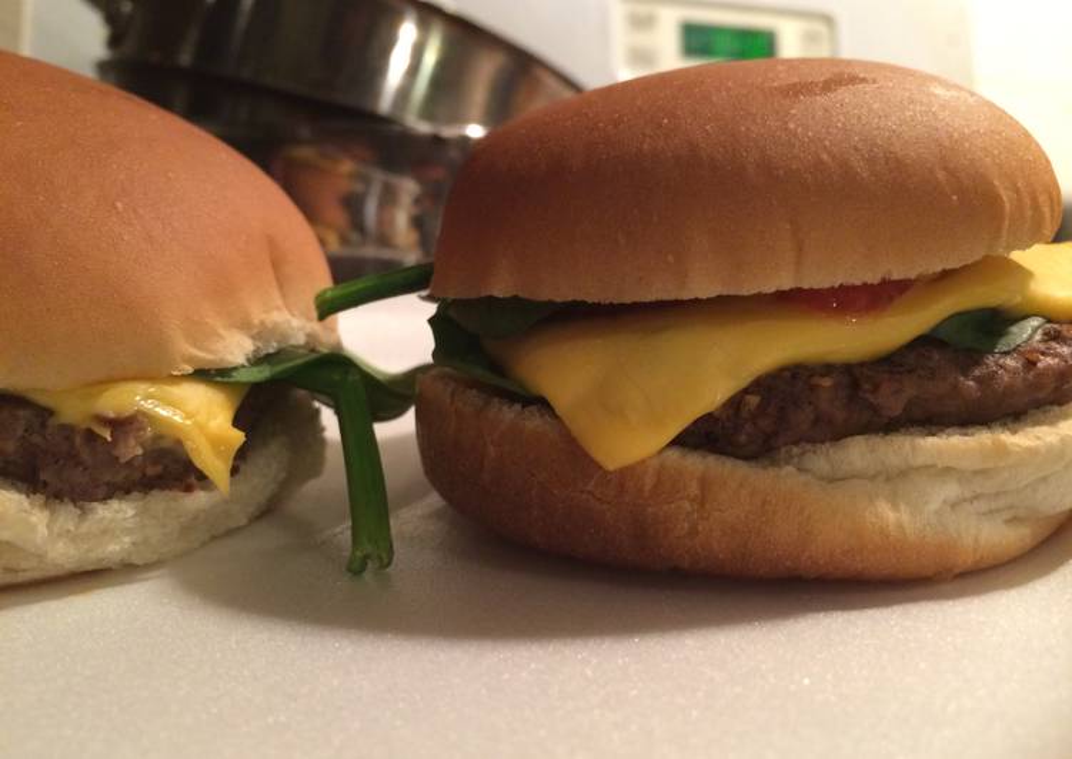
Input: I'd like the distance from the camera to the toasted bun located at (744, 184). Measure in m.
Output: Roughly 0.246 meters from the viewpoint.
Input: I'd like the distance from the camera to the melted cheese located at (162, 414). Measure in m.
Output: Roughly 0.261 meters from the viewpoint.
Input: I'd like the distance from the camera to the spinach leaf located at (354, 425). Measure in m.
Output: Roughly 0.284 meters from the viewpoint.
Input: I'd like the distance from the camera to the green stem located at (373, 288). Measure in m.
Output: Roughly 0.291 meters from the viewpoint.
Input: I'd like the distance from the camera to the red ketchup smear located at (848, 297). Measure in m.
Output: Roughly 0.255 meters from the viewpoint.
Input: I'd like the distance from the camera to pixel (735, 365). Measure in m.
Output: Roughly 0.250 meters from the viewpoint.
